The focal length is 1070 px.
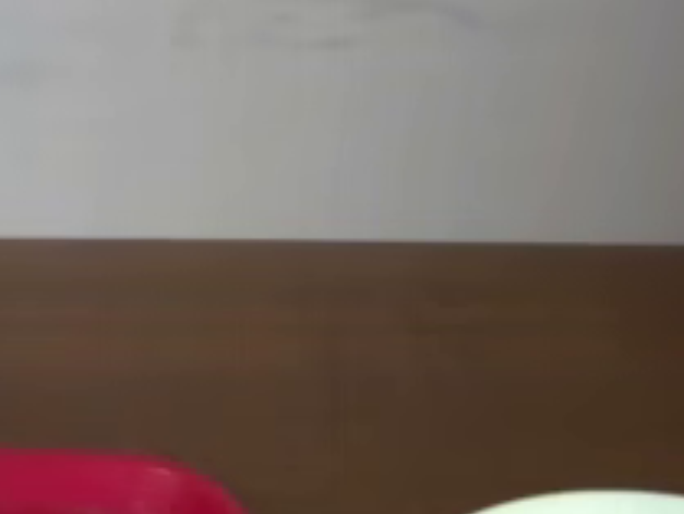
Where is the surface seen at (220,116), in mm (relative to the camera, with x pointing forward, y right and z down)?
(597, -68, -77)

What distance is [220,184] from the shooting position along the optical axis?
24.14 inches

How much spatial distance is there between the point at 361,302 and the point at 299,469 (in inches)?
6.17

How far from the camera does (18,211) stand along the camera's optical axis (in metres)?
0.600

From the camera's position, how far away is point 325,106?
0.605 meters

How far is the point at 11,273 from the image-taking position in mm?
560

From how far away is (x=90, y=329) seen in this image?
51.3 cm

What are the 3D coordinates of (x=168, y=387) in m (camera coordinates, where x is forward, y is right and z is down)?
(0.469, -0.077, 0.058)

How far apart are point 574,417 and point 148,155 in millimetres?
266

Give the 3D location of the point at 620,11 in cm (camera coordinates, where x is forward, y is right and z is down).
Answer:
(60.7, 13.4, -12.3)

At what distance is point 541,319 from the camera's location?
56.7 cm

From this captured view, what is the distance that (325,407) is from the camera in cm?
46.9

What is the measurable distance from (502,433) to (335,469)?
0.253 ft

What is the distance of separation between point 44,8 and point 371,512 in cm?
32.2

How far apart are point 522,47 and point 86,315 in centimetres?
26.8

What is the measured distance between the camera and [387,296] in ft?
1.885

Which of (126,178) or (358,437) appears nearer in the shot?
(358,437)

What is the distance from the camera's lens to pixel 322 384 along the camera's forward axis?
486 millimetres

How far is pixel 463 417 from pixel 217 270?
0.571ft
